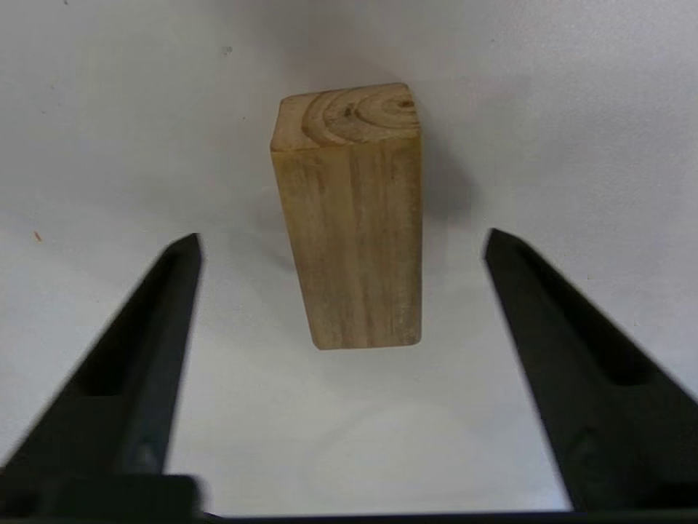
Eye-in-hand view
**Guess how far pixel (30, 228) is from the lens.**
~5in

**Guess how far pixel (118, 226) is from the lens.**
~5in

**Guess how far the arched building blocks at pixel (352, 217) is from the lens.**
~4in

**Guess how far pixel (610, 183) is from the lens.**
~5in

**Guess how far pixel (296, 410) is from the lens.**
~8in

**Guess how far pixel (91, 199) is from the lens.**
~5in

